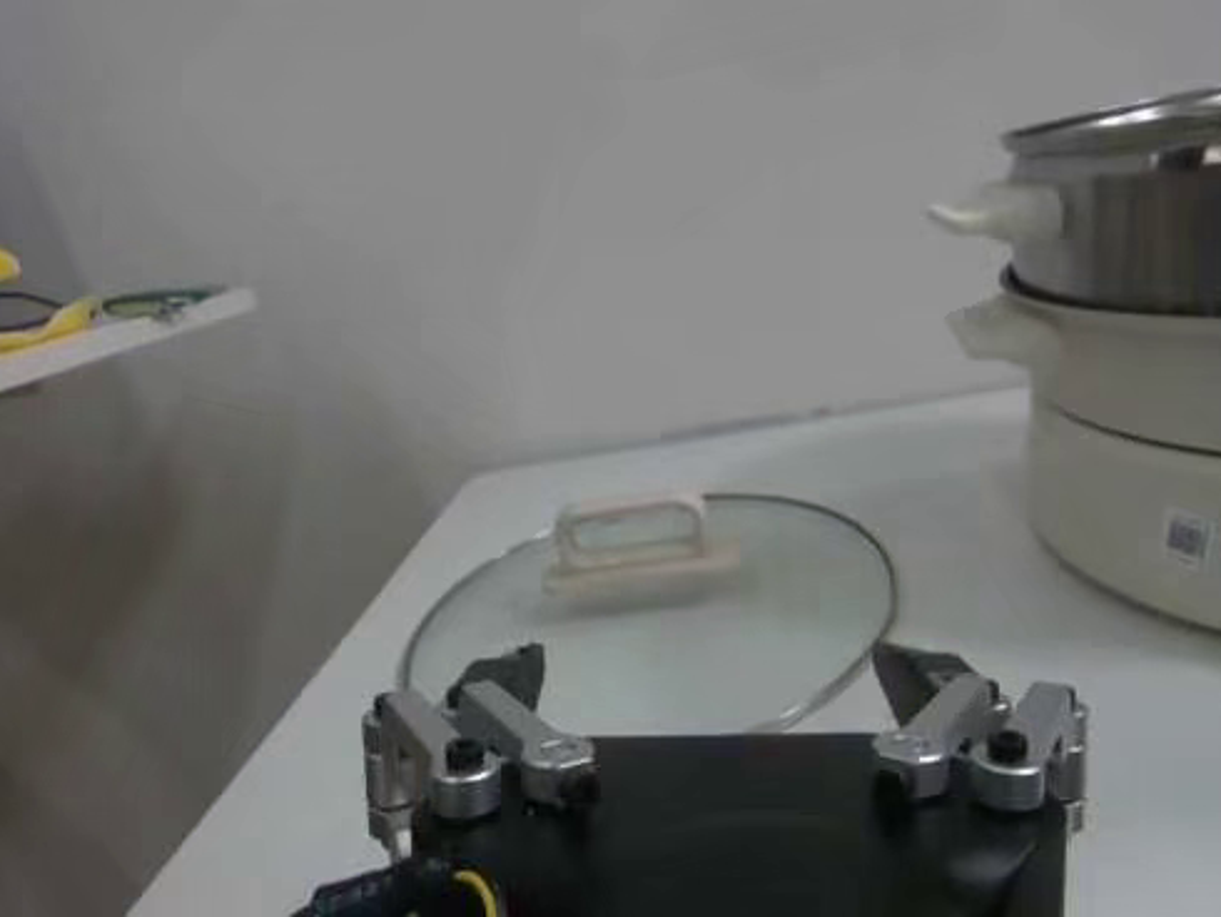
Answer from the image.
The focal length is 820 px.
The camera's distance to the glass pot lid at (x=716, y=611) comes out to 18.2 in.
